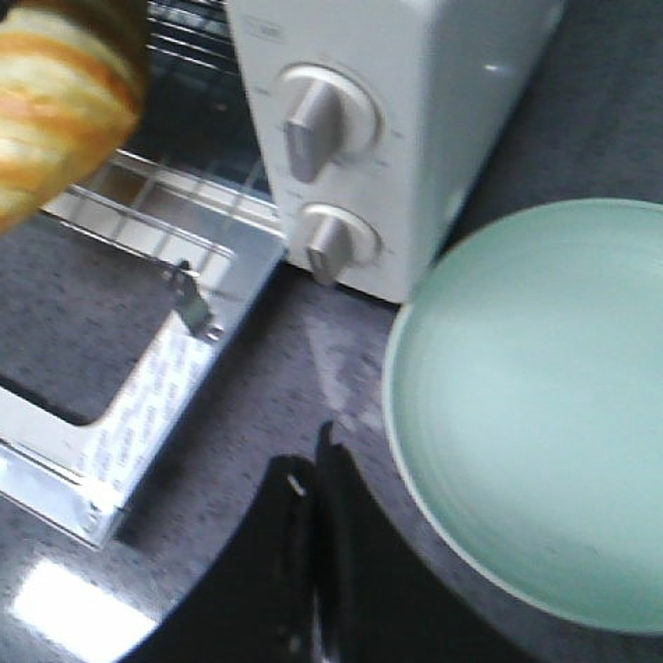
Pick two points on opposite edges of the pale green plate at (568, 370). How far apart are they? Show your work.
True size ≈ 18.5 cm
Edge pixels: (566, 203), (566, 617)
Apparent size = 617 - 203 = 414 px
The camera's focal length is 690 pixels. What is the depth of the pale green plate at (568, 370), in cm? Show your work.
Distance from the camera = focal length · true size / apparent size = 690 · 18.5 / 414 = 30.8 cm
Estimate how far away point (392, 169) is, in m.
0.23
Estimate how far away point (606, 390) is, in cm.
32.0
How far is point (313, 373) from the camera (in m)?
0.34
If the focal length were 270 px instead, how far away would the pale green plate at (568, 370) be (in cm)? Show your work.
Distance from the camera = focal length · true size / apparent size = 270 · 18.5 / 414 = 12.1 cm
